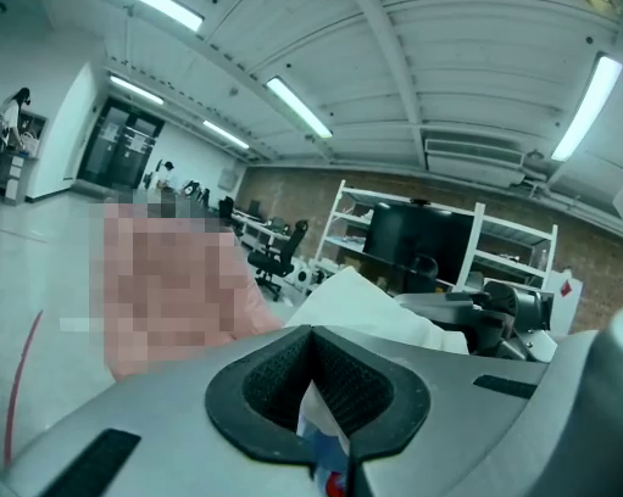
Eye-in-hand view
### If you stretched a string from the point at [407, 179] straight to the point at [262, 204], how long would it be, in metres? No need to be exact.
3.8

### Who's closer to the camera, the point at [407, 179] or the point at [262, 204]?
point at [407, 179]

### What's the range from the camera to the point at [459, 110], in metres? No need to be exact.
1.4

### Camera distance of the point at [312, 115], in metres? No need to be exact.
2.1

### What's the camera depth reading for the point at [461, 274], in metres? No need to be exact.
1.7

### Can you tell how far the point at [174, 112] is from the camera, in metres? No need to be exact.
3.1

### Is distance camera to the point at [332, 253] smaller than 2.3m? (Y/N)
N

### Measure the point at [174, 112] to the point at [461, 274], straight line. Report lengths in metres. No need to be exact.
6.2

